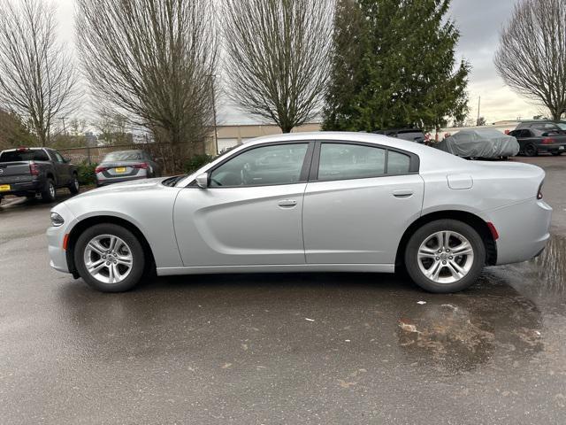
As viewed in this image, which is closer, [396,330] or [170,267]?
[396,330]

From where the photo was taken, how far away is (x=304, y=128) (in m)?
44.2

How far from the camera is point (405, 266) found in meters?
4.09

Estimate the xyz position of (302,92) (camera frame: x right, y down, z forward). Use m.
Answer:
(0.82, -5.16, 18.06)

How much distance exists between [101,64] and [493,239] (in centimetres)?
1476

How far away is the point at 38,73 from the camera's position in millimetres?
18250

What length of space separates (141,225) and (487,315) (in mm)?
3266

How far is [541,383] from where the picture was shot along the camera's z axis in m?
2.54

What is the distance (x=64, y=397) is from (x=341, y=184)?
2.74m

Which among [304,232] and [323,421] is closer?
[323,421]

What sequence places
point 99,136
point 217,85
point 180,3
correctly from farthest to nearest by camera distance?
point 99,136
point 217,85
point 180,3

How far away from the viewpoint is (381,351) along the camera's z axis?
9.87 ft

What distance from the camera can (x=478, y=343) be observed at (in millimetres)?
3070

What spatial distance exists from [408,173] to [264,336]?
2012mm

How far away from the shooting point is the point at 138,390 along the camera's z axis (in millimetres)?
2627

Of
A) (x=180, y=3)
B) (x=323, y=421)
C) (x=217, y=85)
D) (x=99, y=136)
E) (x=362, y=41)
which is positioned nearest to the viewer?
(x=323, y=421)

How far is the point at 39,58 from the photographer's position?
18.1m

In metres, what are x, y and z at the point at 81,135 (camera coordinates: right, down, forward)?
(-17.57, -6.68, 36.66)

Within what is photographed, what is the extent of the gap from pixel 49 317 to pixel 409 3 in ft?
76.5

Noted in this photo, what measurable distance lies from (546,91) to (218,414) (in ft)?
101

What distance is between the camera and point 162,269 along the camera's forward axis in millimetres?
4191

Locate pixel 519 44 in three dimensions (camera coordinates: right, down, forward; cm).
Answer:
(1464, -1037, 2597)

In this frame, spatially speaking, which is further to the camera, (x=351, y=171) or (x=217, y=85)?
(x=217, y=85)
